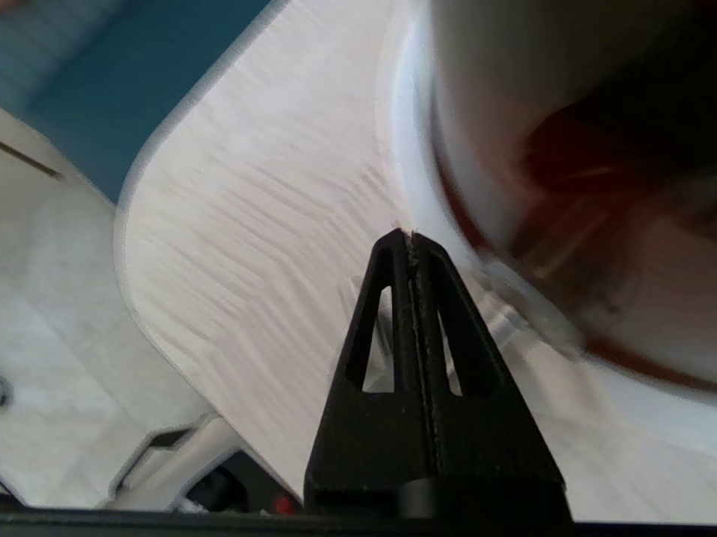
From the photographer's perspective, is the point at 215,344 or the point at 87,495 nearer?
the point at 215,344

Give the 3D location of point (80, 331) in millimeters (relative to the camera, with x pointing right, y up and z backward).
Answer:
(-773, -175, -1336)

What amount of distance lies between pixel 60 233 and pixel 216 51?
0.900 metres

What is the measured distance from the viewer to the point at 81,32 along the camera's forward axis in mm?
954

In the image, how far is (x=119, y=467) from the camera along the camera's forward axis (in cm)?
120.8

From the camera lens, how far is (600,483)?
325 mm

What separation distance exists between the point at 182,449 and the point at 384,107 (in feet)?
2.600

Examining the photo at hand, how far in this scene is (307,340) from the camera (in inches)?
15.24

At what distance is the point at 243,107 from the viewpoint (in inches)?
17.95

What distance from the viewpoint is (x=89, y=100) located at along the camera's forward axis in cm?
91.2

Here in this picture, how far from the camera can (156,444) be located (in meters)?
0.966

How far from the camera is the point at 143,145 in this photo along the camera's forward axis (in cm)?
85.0

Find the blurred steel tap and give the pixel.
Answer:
(517,321)

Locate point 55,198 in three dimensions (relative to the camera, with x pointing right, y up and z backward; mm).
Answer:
(-930, 217, -1476)

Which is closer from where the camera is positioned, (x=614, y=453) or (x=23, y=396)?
(x=614, y=453)

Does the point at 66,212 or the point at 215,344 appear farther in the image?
the point at 66,212

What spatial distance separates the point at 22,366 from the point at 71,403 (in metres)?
0.210

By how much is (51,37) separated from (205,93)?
0.693m
